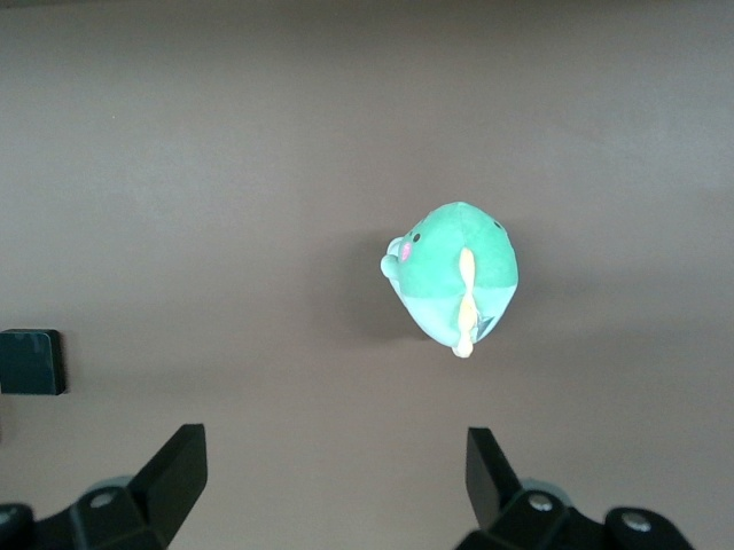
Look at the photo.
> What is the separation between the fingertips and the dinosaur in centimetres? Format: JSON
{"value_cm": 21.7}
